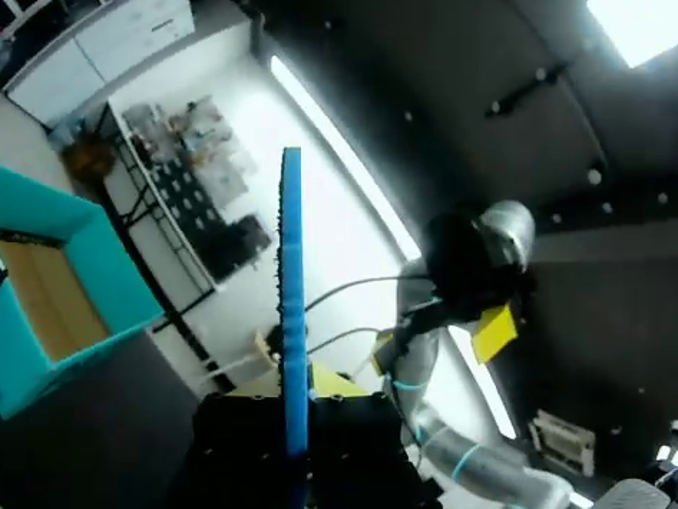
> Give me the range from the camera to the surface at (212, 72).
301.3cm.
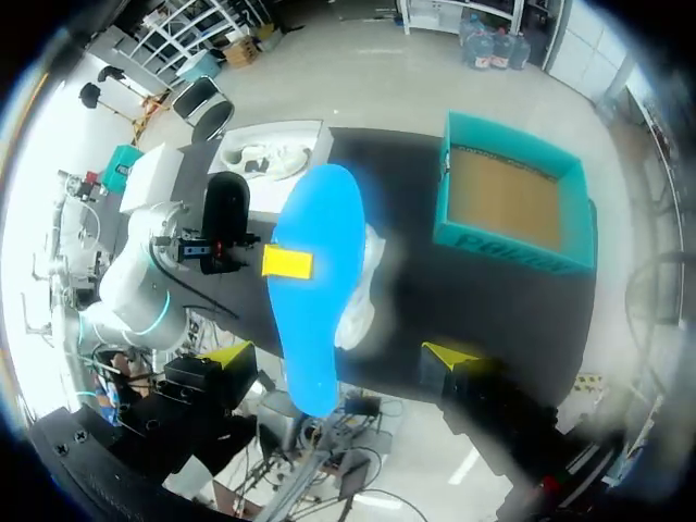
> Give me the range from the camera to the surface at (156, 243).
19.0cm.
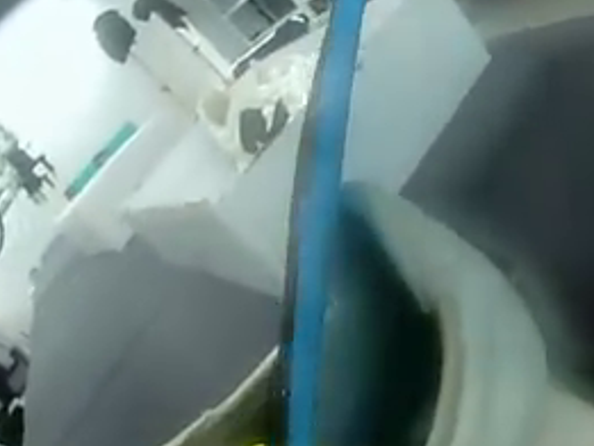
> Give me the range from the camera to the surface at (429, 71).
36.1cm.
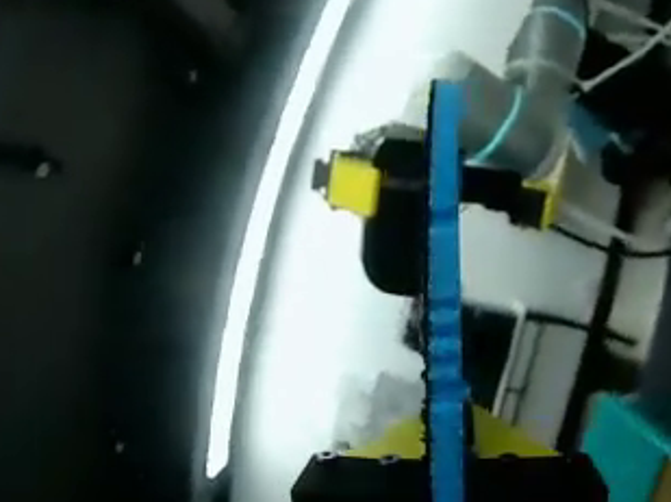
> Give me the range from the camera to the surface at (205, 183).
327.9cm.
